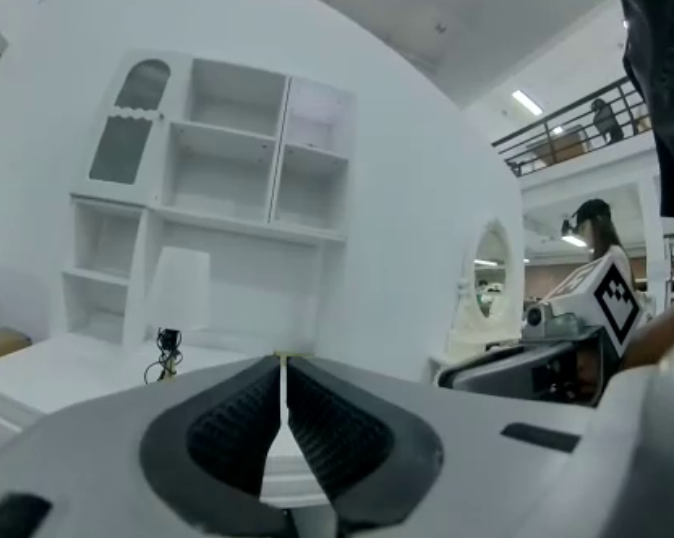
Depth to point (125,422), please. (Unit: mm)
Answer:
About 43 mm.
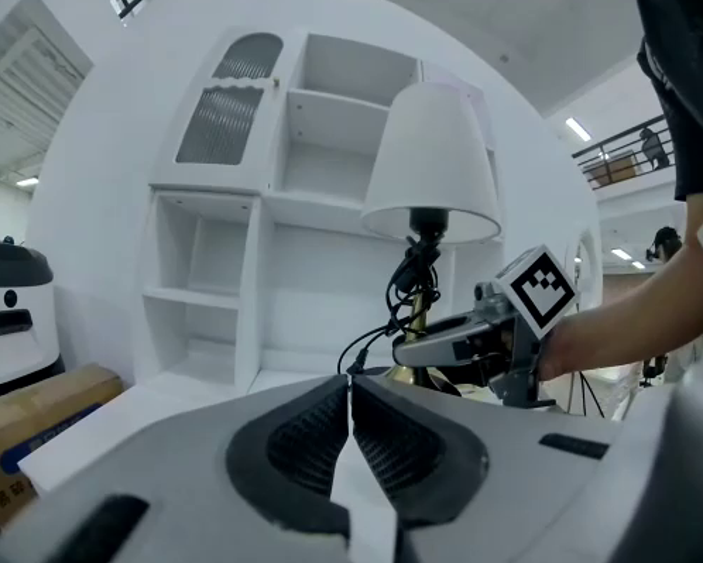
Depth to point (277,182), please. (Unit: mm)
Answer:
About 567 mm.
